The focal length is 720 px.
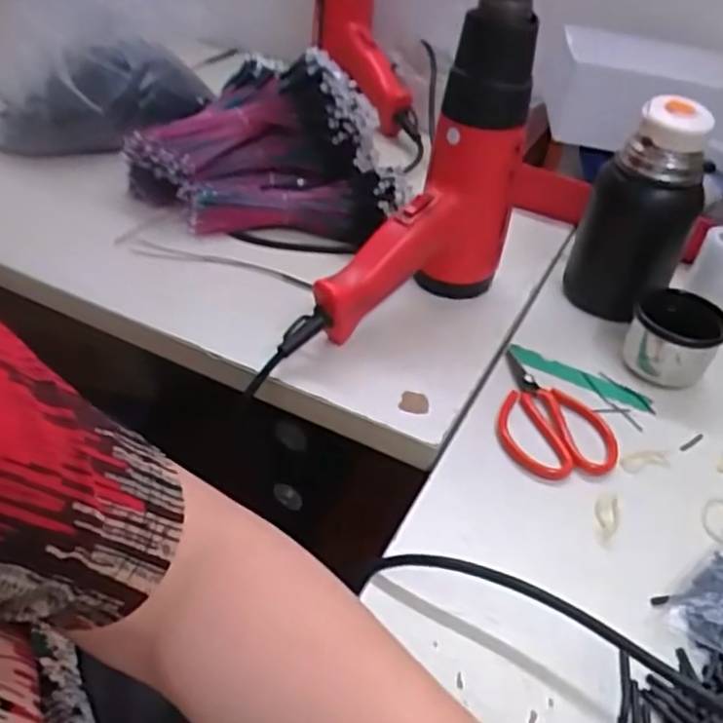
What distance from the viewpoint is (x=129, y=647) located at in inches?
12.59

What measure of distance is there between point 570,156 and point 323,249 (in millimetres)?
281

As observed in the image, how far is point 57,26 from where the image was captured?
757 mm

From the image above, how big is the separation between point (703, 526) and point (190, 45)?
3.329ft

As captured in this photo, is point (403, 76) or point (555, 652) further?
point (403, 76)

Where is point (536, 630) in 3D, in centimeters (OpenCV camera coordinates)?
(9.1, 14.0, 37.4)

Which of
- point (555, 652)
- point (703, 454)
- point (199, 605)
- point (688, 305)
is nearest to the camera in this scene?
point (199, 605)

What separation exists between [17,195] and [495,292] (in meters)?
0.471

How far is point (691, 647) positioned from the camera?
0.383 meters

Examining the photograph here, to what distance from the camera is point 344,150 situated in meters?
0.680

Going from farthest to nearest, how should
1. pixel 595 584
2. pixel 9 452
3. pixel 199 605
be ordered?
pixel 595 584 → pixel 199 605 → pixel 9 452

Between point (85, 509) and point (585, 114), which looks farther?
point (585, 114)

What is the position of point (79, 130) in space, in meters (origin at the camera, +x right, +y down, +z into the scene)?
(-0.286, -0.235, 0.733)

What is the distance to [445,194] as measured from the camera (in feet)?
1.841

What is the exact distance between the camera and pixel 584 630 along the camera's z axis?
0.366 metres

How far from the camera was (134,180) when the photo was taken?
704mm

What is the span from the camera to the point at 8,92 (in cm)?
75.6

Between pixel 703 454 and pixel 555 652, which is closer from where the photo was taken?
pixel 555 652

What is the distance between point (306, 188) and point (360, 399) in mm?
255

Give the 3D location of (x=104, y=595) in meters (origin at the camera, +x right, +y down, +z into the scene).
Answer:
(-0.105, 0.096, 0.296)

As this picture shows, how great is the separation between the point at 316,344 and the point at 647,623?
0.291 meters

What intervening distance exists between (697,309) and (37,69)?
2.196 ft

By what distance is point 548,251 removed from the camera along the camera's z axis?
71.1cm
